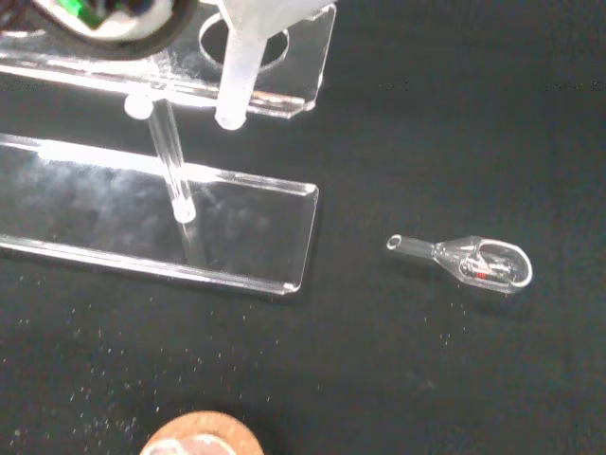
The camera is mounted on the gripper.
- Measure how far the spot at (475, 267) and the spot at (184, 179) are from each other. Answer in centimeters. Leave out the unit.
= 22.3
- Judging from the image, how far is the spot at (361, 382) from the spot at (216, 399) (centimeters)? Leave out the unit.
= 9.8
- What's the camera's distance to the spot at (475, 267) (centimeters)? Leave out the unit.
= 43.1
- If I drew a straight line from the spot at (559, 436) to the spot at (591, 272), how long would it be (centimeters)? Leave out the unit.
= 13.1
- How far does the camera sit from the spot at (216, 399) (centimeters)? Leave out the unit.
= 38.5
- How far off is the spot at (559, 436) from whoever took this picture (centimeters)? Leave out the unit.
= 38.2
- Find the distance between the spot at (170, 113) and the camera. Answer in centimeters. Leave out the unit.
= 35.3
